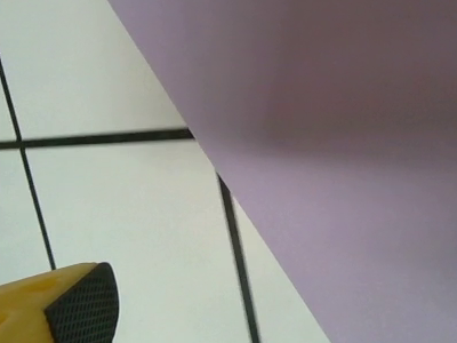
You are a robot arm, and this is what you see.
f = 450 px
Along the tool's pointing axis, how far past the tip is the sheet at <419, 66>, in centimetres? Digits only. 1.9
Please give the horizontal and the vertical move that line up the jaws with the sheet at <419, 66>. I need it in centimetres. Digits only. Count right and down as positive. [2.4, -4.0]
